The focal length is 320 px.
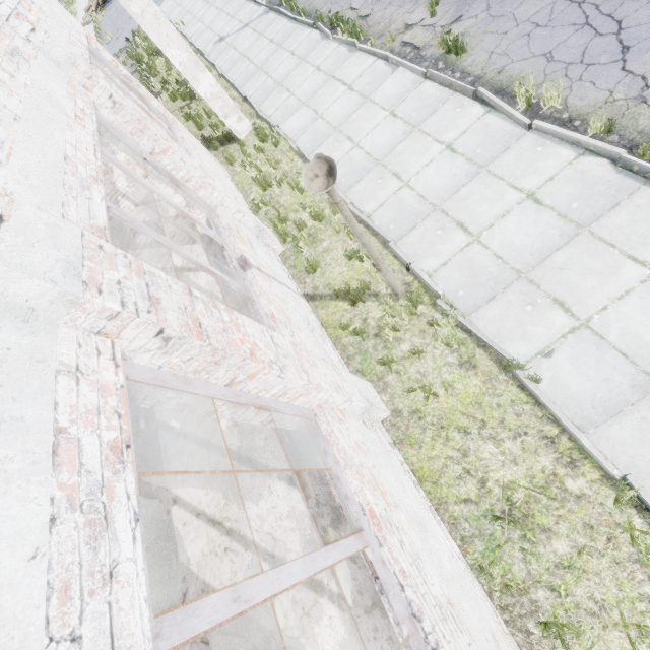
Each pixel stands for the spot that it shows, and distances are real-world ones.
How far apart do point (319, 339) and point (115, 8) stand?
155ft

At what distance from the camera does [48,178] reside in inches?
90.0

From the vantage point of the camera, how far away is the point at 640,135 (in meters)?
4.67

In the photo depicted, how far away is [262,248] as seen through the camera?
21.9 ft

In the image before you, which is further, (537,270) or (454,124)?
(454,124)

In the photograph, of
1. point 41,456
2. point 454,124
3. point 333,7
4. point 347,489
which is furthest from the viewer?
point 333,7

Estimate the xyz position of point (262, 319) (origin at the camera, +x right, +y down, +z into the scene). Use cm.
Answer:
(-83, -7, 430)

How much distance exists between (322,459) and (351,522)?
24.3 inches

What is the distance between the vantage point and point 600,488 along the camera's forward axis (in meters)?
3.62

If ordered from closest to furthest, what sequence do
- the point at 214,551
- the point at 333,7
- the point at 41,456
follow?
the point at 41,456, the point at 214,551, the point at 333,7

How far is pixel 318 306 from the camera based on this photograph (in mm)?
6500

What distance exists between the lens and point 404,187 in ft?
21.2

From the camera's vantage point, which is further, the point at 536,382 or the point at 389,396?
the point at 389,396

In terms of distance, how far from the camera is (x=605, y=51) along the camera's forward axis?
5.38m

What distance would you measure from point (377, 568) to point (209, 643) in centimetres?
293

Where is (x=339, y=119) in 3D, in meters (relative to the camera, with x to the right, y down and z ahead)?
(0.37, -5.24, 8.27)

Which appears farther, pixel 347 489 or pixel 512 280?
pixel 512 280

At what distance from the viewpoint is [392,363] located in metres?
5.30

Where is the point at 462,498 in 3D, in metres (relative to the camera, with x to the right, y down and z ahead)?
(1.78, 2.25, 4.21)

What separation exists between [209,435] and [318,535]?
7.61 ft

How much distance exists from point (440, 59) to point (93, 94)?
695 centimetres

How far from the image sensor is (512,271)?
16.0ft

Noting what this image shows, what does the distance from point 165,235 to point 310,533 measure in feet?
24.6
